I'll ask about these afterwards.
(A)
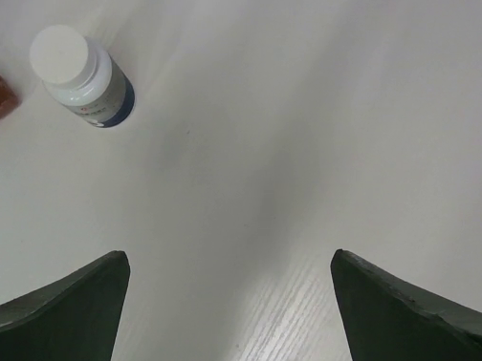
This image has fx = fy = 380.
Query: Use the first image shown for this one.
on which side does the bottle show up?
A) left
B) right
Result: A
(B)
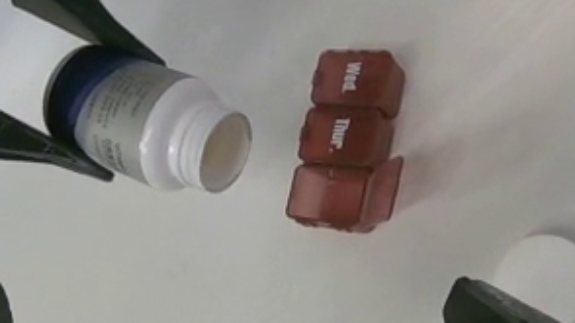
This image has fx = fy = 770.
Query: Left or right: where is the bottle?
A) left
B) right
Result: A
